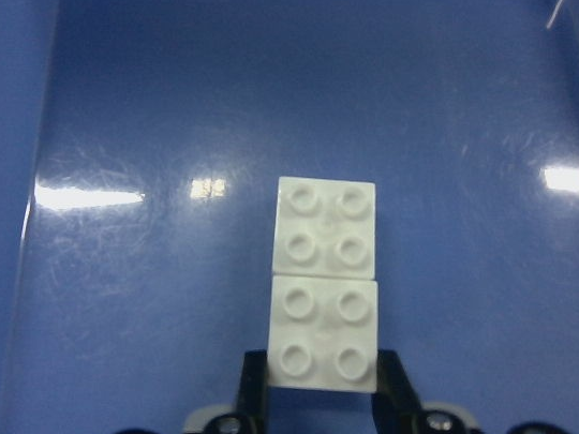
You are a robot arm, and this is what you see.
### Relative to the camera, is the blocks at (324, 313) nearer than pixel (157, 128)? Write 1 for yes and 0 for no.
1

